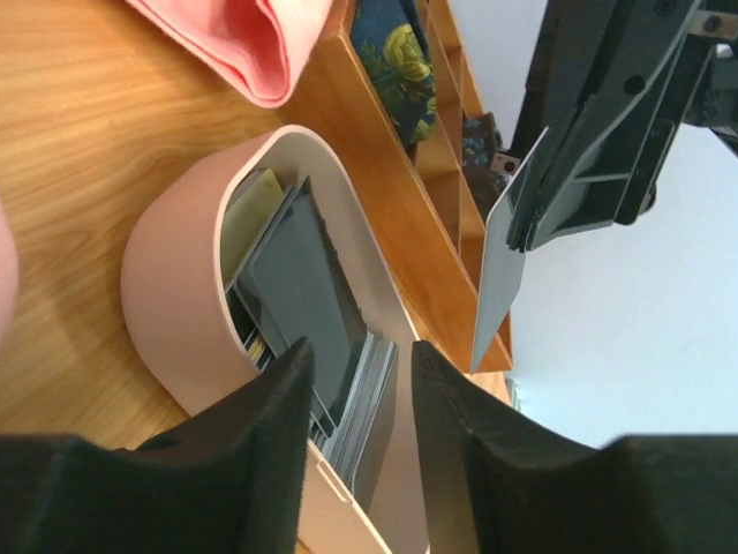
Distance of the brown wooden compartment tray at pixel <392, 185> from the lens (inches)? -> ~10.8 in.
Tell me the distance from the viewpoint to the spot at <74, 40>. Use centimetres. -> ~14.6 cm.
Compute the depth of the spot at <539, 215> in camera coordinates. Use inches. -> ~7.5 in.
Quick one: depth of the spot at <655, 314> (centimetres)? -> ~62.4 cm.
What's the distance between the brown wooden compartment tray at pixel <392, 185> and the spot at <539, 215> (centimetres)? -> ~10.4 cm.
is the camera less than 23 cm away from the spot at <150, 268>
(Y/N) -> Y.
